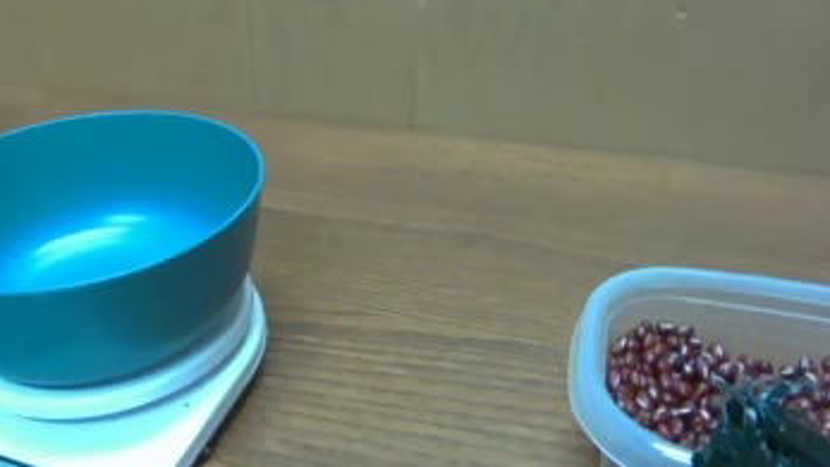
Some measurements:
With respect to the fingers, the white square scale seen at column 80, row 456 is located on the left.
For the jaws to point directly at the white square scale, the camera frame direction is down.
